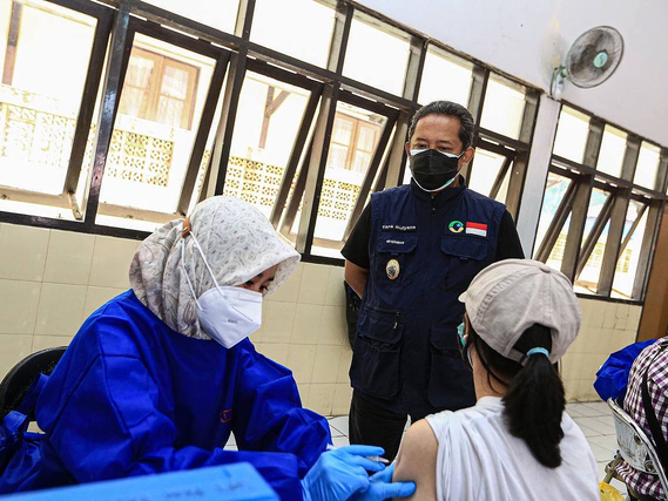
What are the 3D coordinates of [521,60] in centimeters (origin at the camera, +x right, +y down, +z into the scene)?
(146, -148, 394)

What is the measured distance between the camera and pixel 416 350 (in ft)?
5.20

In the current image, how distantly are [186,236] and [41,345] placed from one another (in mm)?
1774

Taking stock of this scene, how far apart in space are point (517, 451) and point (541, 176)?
12.6 ft

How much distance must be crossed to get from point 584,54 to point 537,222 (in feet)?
4.38

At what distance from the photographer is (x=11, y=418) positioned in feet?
3.29

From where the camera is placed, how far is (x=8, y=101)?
8.43ft

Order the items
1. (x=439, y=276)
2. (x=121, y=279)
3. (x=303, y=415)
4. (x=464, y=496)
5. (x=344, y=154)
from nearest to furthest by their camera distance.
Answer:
(x=464, y=496) < (x=303, y=415) < (x=439, y=276) < (x=121, y=279) < (x=344, y=154)

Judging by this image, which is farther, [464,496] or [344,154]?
[344,154]

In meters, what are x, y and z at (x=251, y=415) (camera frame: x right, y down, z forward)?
(-0.20, 0.39, 1.18)

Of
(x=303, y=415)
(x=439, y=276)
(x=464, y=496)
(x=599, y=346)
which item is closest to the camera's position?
(x=464, y=496)

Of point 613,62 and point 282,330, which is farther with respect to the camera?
point 613,62

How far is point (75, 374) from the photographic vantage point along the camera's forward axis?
87 centimetres

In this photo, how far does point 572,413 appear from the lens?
14.8 feet

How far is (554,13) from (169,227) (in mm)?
4054

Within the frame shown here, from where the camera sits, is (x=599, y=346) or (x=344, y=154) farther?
(x=599, y=346)

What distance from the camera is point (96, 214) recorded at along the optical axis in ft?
8.42

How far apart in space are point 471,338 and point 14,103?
2683mm

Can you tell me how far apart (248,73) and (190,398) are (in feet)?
8.43

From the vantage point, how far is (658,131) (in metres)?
5.18

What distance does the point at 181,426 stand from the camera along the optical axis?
1075 mm

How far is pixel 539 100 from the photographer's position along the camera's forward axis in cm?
411

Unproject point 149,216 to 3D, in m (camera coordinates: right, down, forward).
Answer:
(-1.14, -0.21, 3.05)
